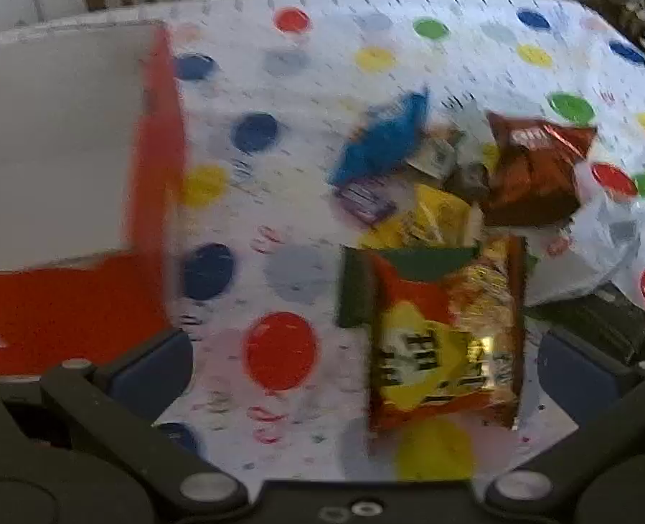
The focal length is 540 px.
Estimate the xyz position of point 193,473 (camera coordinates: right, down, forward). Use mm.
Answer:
(-18, 28, 66)

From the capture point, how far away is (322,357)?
300 millimetres

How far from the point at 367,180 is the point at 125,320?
20.7cm

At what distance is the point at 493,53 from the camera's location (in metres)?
0.509

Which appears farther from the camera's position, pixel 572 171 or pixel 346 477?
pixel 572 171

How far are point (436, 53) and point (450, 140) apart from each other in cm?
18.5

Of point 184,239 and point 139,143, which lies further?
point 184,239

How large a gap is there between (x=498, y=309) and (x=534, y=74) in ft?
1.135

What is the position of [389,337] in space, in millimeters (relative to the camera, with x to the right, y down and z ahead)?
(31, 35, 244)

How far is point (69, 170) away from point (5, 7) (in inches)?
32.43

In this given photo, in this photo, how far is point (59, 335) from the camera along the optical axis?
25.2cm

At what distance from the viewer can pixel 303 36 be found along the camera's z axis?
0.519 metres

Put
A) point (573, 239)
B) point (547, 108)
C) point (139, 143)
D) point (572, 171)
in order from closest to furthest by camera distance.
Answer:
point (139, 143) < point (573, 239) < point (572, 171) < point (547, 108)

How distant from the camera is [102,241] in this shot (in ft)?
1.146

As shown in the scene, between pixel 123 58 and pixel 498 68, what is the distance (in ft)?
1.167

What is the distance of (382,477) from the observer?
0.257 meters

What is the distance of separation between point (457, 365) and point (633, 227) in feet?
0.578

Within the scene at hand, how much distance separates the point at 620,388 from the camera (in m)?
0.091

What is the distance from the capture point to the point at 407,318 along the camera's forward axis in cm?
24.1

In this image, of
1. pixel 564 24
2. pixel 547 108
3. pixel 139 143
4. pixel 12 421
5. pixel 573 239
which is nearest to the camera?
pixel 12 421

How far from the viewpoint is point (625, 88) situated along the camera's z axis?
1.570 feet

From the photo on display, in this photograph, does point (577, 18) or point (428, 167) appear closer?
point (428, 167)

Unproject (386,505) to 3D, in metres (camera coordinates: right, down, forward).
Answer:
(0.007, 0.030, 0.060)
